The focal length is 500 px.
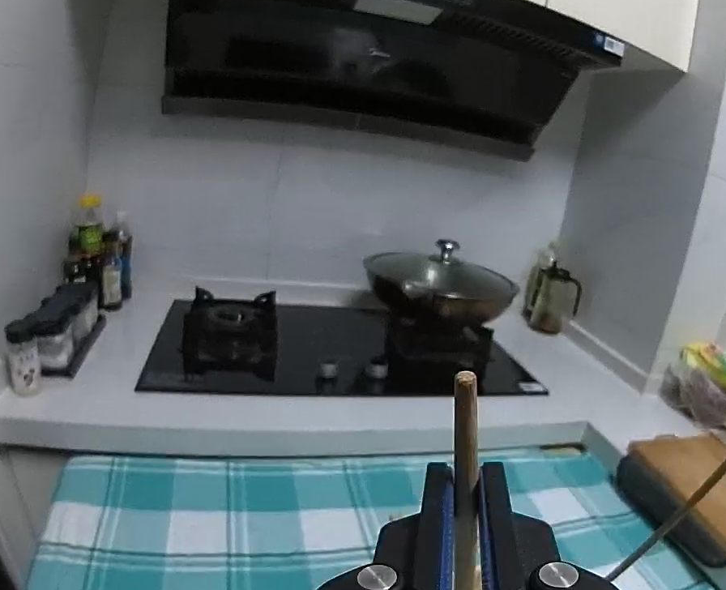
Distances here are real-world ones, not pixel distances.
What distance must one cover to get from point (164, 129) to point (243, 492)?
85.9 cm

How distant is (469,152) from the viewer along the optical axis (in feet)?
4.097

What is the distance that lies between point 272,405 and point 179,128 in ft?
2.369

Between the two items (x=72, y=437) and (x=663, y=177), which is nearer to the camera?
(x=72, y=437)

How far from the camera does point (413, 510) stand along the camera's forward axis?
2.139 feet

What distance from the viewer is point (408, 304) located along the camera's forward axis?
0.950 metres

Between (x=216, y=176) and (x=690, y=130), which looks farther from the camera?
(x=216, y=176)

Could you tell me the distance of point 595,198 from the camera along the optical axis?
3.947 feet

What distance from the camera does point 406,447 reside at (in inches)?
30.03

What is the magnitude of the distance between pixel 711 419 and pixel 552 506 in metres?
0.451

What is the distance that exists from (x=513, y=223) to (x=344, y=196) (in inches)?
18.54

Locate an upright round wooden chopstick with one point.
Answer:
(465,463)

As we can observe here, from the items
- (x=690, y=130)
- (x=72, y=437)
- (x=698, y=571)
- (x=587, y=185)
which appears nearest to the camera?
(x=698, y=571)

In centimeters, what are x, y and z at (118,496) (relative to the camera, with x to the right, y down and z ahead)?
(-34.9, 25.8, 59.1)

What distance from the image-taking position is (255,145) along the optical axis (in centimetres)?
114.9

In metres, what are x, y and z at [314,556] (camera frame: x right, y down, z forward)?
(-0.070, 0.312, 0.549)

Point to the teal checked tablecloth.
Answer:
(222, 528)

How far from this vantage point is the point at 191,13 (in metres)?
0.834

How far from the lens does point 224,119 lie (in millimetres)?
1114
